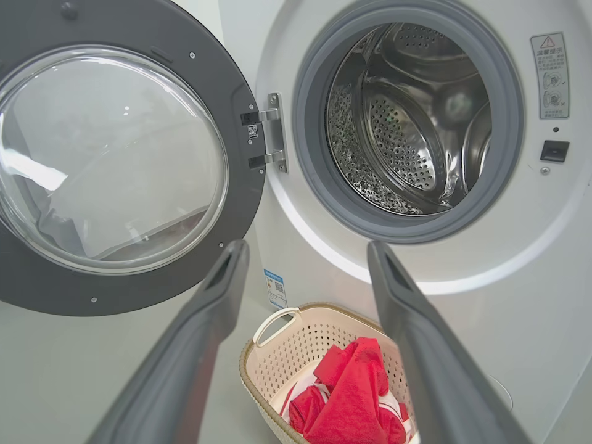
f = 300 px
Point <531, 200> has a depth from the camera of 0.327 metres.
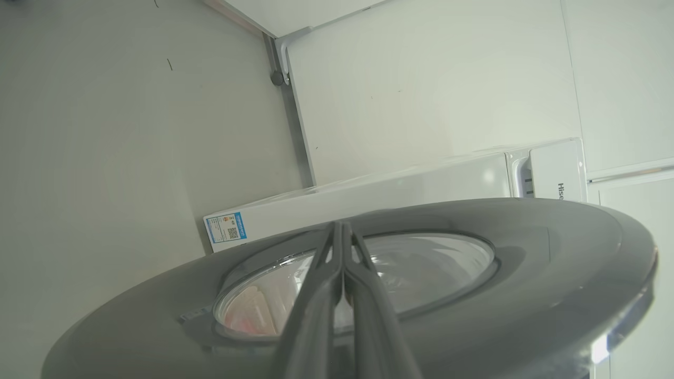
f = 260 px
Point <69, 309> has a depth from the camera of 0.361 metres.
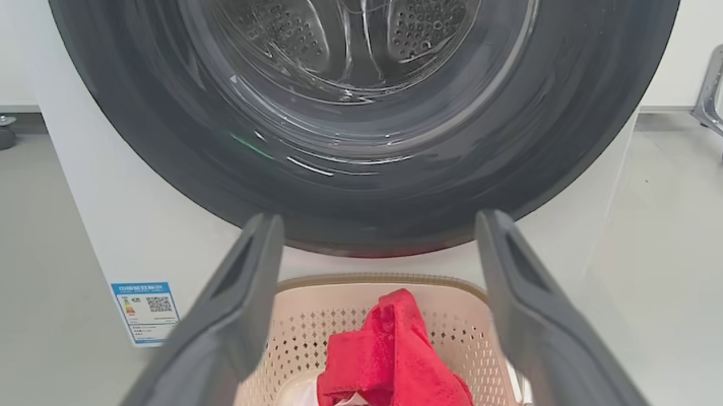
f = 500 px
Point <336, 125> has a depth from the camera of 0.467 metres.
